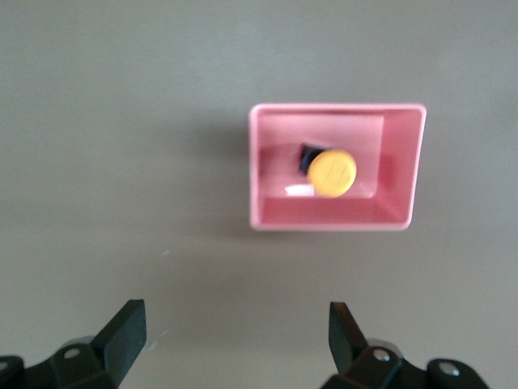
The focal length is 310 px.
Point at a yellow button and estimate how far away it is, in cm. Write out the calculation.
Pixel: (332, 172)
Endpoints: (315, 190), (350, 155)
Size in the image = sqrt((350 - 315)^2 + (190 - 155)^2) = 49 px
Real size: about 4.0 cm
Depth = focal length * real size / size in the image = 310 * 4.0 / 49 = 25.3 cm
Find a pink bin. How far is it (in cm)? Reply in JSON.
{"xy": [382, 134], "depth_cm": 32.7}
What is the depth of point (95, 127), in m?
0.33
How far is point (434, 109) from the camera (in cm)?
32.3
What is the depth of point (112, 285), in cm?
38.1
